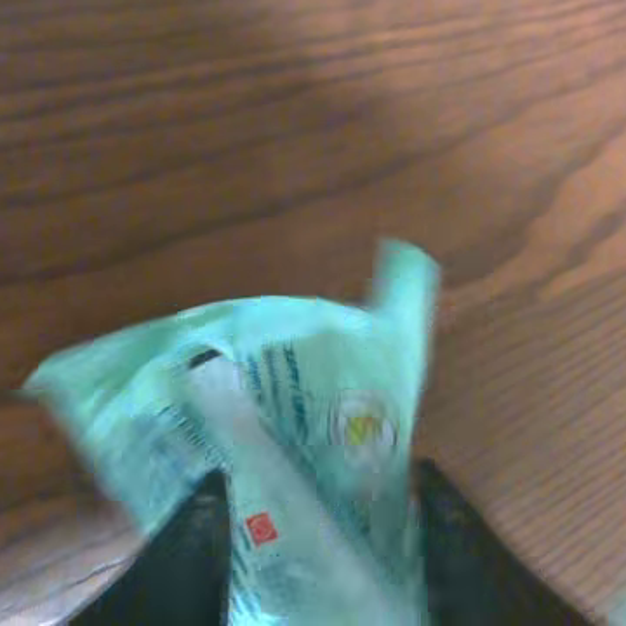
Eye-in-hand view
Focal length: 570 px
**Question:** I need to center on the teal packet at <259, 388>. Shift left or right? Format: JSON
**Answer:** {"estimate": "left"}

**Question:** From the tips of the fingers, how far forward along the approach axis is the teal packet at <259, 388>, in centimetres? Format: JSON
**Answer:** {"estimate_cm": 4.0}

